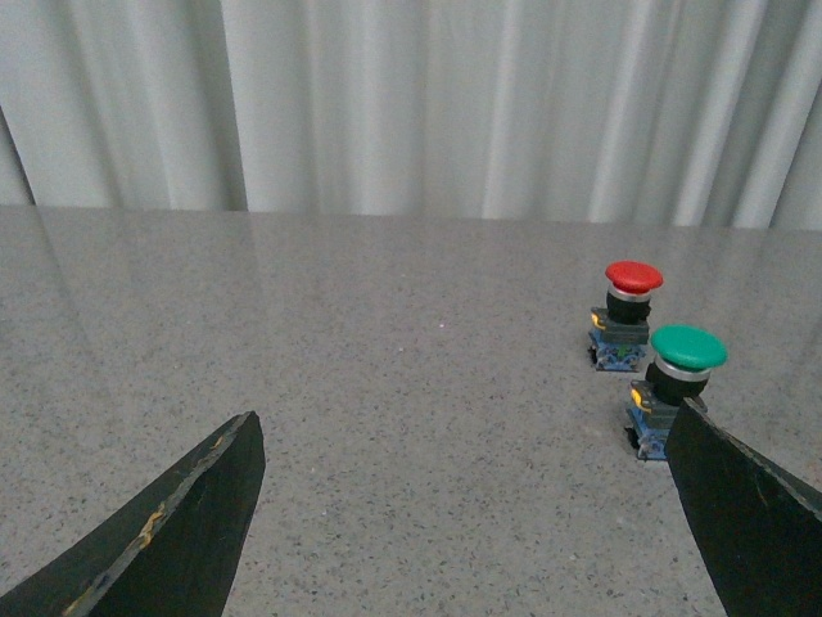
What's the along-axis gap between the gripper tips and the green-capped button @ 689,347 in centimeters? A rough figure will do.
Around 15 centimetres.
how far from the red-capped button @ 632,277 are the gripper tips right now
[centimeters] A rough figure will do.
Around 29 centimetres.
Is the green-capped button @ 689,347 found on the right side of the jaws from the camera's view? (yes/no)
Yes.
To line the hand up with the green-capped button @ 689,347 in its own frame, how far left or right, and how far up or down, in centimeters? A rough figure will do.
14 centimetres right / 8 centimetres down.
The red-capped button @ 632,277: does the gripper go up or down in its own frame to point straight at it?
Down.
